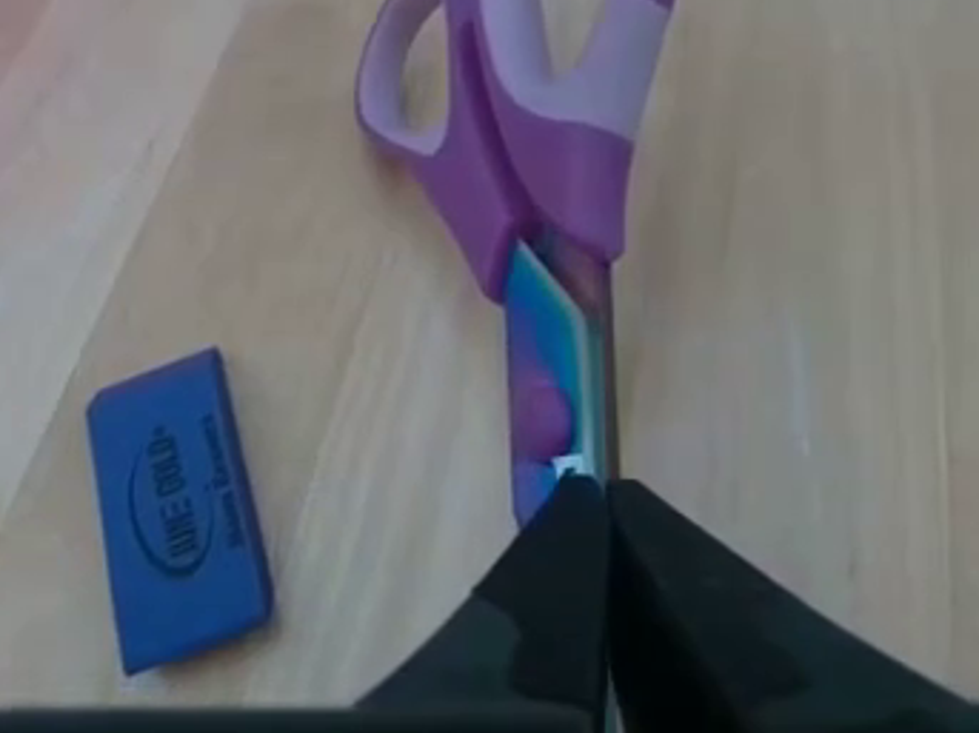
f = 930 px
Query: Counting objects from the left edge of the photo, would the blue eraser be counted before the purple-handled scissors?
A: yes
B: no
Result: A
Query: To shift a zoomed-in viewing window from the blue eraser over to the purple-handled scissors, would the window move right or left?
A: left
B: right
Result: B
